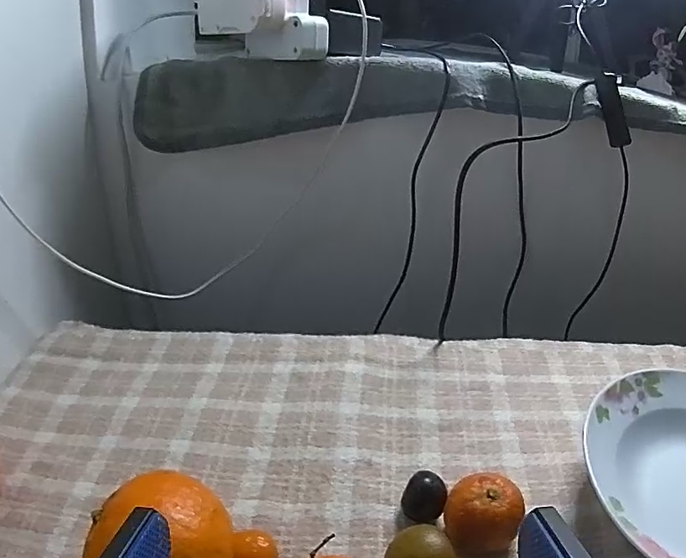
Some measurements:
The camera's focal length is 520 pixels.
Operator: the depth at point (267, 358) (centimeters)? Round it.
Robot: 36cm
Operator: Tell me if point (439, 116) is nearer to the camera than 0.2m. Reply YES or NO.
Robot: NO
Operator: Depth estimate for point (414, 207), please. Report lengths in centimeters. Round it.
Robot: 48cm
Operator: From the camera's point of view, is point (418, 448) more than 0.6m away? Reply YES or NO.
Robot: NO
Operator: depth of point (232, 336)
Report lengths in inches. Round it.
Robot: 15in
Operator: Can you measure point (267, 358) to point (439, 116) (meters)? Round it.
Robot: 0.25m
